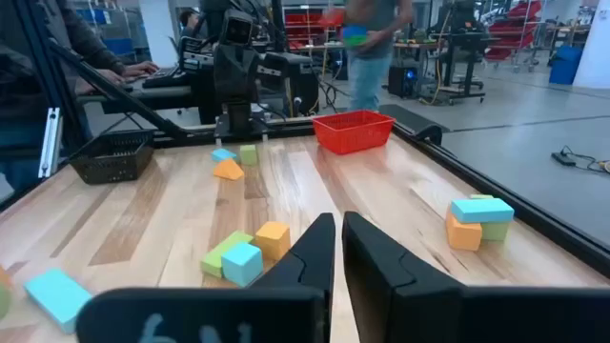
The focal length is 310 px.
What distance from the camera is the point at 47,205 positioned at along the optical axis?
19.12 inches

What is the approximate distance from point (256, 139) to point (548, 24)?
6053 millimetres

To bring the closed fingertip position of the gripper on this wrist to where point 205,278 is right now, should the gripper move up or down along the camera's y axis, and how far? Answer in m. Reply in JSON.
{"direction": "down", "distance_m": 0.093}

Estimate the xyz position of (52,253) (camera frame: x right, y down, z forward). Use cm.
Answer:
(-31.2, 9.7, 37.2)

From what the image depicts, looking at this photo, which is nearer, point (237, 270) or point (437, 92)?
point (237, 270)

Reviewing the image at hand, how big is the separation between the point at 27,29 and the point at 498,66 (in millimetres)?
6443

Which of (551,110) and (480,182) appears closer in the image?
(480,182)

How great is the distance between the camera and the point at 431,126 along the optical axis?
2.175ft

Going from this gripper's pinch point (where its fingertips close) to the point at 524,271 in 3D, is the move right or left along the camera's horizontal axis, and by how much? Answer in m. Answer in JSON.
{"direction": "right", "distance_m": 0.215}

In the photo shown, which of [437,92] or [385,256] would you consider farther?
[437,92]

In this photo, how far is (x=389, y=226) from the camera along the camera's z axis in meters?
0.405

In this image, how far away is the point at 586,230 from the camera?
5.966ft

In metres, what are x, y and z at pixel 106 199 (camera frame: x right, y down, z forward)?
(-0.328, 0.042, 0.496)

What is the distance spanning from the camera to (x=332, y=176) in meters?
0.548

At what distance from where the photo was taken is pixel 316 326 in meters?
0.037

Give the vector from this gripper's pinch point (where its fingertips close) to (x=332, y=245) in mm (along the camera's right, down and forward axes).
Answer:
(-5, 0, -30)

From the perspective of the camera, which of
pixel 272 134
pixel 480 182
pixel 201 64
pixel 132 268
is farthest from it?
pixel 272 134

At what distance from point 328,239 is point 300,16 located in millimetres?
4939

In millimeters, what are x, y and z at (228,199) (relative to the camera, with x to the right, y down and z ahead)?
(-127, 40, 484)

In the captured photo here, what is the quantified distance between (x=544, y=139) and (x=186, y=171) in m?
3.785

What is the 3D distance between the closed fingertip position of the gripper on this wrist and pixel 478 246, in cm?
32.1

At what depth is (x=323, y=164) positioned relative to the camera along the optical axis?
599 millimetres

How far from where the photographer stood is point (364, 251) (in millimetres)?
76

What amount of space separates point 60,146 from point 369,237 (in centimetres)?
76.5

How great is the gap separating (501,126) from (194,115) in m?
3.723

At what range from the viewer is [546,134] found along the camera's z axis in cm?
333.8

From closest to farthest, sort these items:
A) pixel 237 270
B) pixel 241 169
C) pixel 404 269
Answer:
1. pixel 404 269
2. pixel 237 270
3. pixel 241 169
